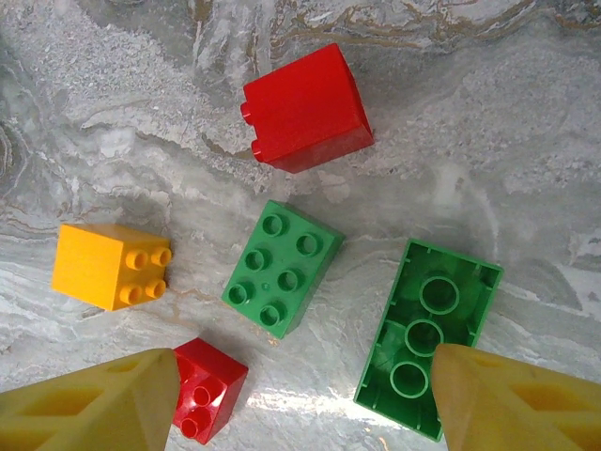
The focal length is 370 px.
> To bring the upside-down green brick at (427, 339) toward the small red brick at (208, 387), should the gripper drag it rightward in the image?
no
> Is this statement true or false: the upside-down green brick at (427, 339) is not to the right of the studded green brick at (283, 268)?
false
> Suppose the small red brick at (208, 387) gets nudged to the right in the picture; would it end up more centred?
yes
